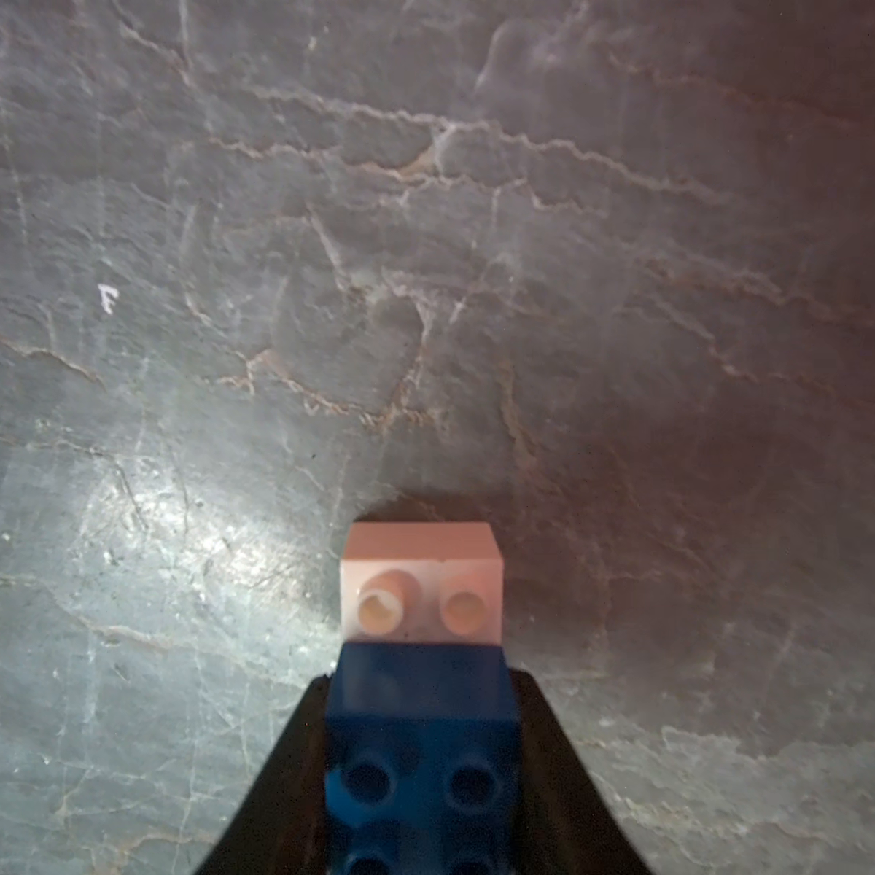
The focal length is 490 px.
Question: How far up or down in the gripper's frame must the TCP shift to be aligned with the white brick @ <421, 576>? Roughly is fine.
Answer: up: 0.02 metres

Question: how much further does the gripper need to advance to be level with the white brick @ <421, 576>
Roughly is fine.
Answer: 0.01 metres

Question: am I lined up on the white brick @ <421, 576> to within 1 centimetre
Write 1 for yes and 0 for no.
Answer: 0

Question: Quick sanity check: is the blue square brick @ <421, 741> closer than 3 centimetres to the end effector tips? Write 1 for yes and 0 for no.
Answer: 1

